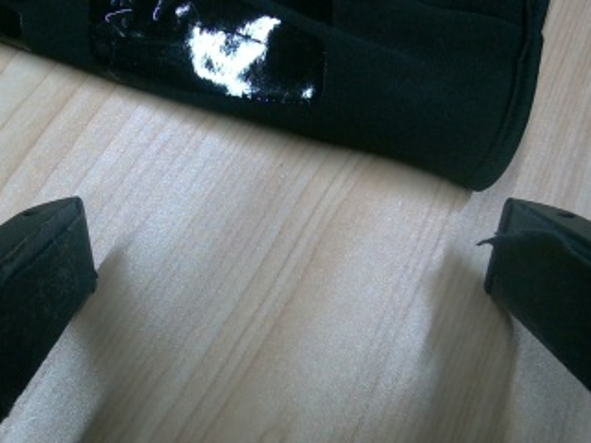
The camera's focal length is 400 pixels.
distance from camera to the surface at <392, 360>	9.2 centimetres
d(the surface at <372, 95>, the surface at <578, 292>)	6.4 centimetres
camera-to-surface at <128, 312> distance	9.0 centimetres
